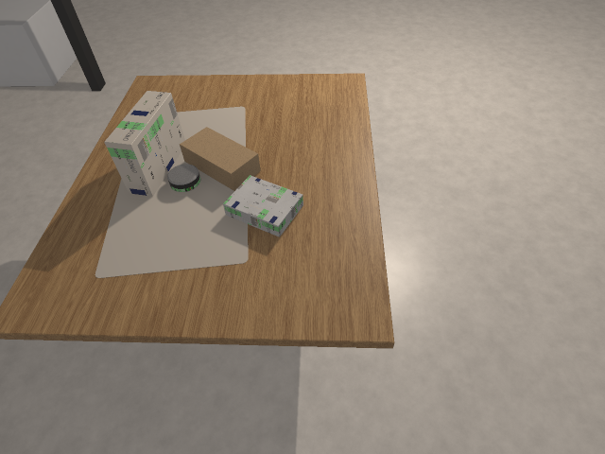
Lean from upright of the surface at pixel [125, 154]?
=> 0 degrees
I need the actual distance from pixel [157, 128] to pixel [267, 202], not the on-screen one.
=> 36.7 cm
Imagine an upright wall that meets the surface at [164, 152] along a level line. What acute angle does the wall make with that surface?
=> 0 degrees
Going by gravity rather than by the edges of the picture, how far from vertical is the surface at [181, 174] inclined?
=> 90 degrees
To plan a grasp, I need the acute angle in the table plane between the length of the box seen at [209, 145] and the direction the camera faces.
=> 48 degrees
